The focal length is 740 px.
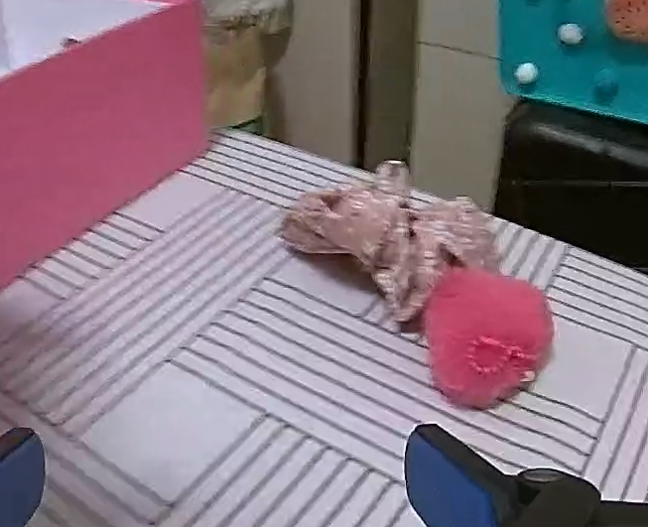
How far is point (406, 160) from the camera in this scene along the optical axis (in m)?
1.24

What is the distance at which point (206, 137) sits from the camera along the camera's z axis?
473 millimetres

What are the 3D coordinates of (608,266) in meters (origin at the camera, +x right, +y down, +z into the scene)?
(0.159, 0.001, 0.391)

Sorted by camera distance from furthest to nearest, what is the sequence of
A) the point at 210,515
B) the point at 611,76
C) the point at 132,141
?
the point at 611,76 > the point at 132,141 > the point at 210,515

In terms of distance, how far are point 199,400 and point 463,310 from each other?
0.12 m

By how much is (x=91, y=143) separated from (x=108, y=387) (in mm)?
142

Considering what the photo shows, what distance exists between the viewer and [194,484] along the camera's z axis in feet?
0.87

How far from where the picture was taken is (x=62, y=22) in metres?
0.48

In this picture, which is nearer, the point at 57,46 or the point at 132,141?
the point at 132,141

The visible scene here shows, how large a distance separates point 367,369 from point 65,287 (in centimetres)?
15.8

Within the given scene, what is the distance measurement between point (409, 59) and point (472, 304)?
1.03 m

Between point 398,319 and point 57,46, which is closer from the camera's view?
point 398,319

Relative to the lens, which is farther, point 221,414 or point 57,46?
point 57,46

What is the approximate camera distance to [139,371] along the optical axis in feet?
1.03

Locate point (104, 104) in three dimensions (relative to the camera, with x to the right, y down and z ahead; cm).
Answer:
(-11.5, -8.5, 37.5)

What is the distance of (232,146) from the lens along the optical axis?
0.49 m

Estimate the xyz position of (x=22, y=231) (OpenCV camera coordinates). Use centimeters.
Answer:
(-15.2, -1.6, 35.3)

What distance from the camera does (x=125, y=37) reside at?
37.2cm

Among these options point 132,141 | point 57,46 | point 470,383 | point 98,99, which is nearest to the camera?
point 470,383

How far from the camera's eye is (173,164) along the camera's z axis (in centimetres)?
44.9

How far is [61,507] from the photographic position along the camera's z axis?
0.25m

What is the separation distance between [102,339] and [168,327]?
31 mm

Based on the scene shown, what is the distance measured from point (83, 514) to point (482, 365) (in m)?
0.16
